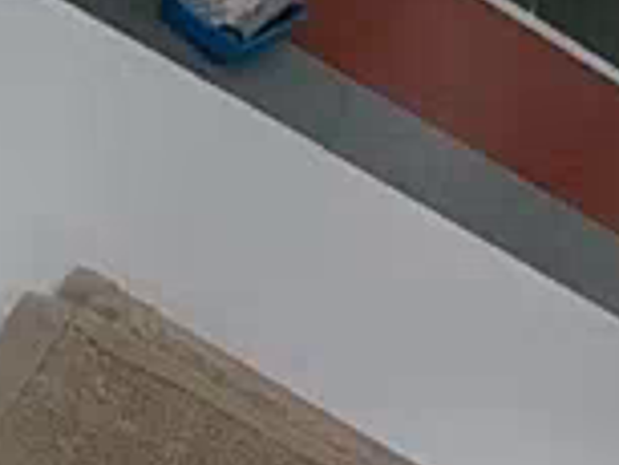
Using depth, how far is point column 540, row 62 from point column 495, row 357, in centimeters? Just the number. 251.2
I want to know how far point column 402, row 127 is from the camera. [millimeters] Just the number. 2126
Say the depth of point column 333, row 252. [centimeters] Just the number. 39.3
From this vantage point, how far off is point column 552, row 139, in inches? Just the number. 96.9
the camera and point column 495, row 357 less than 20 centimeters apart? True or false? false
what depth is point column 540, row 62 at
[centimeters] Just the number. 276.5
